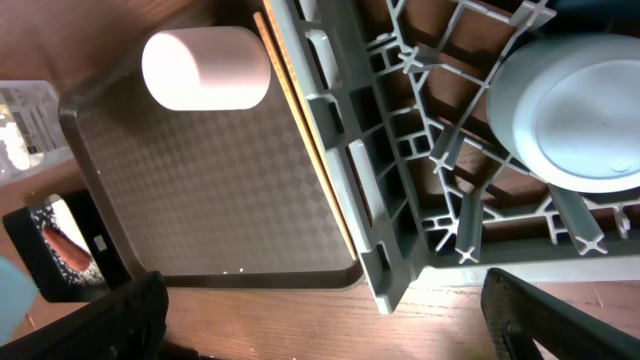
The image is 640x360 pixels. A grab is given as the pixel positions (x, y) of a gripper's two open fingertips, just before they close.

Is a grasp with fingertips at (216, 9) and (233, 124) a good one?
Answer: No

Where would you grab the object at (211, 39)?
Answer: [[193, 14], [210, 121]]

